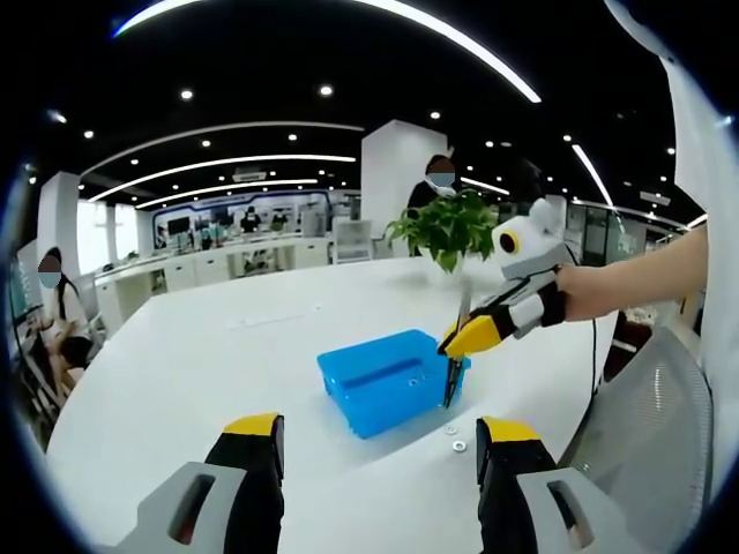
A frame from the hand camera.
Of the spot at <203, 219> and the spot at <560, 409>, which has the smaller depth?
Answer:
The spot at <560, 409> is nearer.
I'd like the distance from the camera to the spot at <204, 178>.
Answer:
Approximately 3.71 meters.
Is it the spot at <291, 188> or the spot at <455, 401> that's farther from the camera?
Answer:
I'd go with the spot at <291, 188>.
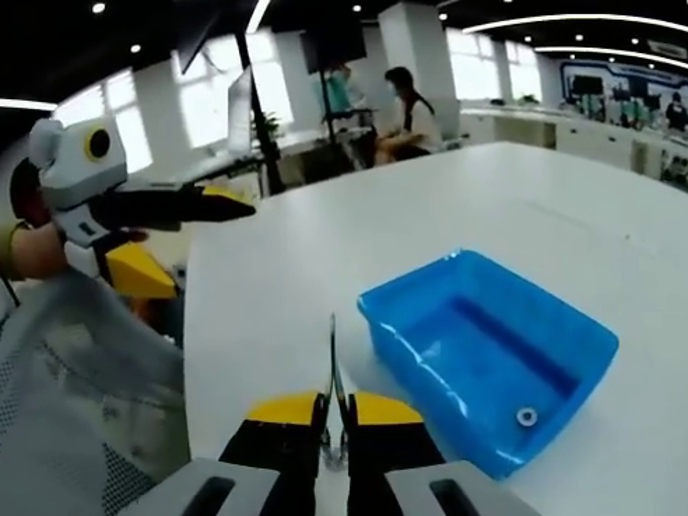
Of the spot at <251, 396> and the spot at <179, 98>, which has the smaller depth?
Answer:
The spot at <251, 396> is nearer.
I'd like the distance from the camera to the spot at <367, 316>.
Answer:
Approximately 0.21 meters.
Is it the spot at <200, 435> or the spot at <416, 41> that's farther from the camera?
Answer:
I'd go with the spot at <416, 41>.
